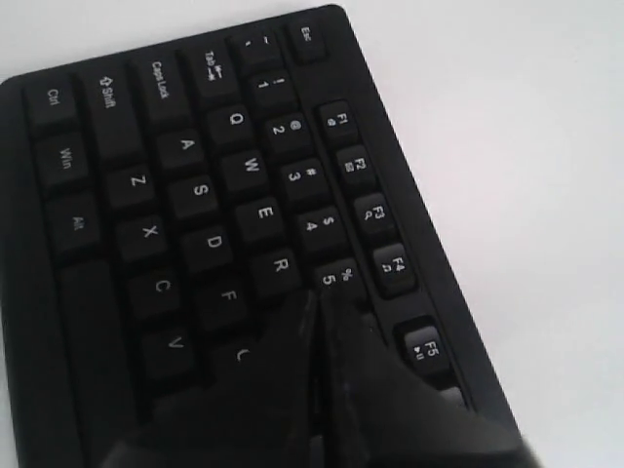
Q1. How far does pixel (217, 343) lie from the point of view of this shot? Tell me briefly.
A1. Around 14.9 cm.

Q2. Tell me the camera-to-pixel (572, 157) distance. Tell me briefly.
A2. Somewhere near 20.3 cm.

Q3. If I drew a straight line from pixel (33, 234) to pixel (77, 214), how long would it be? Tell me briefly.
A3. It's about 1.6 cm.

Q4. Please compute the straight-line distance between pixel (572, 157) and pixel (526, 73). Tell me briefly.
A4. It comes to 4.3 cm.

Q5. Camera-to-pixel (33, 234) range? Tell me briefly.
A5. Estimated at 16.0 cm.

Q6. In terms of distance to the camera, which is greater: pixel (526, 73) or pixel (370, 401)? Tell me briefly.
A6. Pixel (526, 73), by depth.

